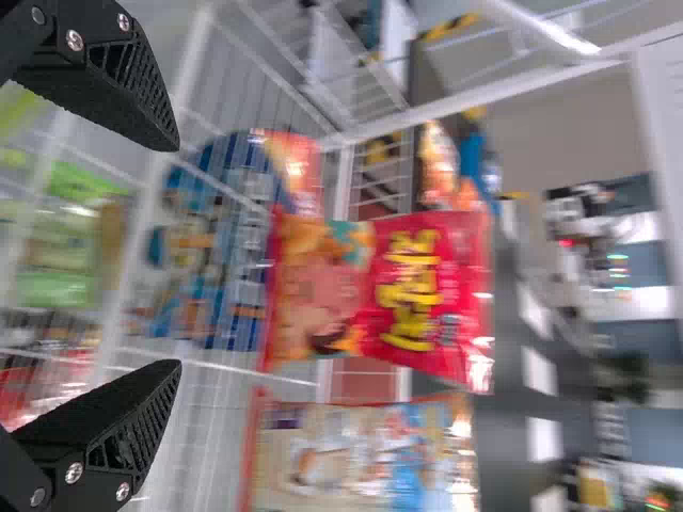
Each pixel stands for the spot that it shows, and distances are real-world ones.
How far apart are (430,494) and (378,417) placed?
0.070 m

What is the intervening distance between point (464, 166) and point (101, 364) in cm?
154.6

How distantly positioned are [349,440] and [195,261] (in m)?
0.267

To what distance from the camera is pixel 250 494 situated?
1.139 feet

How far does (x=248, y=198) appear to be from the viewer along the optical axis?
49.1cm

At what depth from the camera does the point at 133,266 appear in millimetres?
310

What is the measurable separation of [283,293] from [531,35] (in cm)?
35.0

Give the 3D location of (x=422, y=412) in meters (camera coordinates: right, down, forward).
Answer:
(0.066, 0.138, 0.363)

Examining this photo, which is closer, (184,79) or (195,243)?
(184,79)

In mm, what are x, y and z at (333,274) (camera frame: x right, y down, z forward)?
(-12, 20, 392)

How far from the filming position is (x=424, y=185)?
4.065 ft

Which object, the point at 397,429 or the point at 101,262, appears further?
the point at 101,262

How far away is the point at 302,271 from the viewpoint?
403 millimetres

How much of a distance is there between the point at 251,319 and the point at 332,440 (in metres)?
0.178

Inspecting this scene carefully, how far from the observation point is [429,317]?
37.5 cm

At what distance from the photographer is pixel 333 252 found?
40.0 cm

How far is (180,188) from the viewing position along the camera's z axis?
521mm

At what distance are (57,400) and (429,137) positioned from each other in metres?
1.132

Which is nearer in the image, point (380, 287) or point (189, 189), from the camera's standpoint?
point (380, 287)

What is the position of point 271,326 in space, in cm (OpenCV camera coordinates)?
(-7.2, 7.1, 40.8)

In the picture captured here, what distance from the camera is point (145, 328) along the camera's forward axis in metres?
0.517
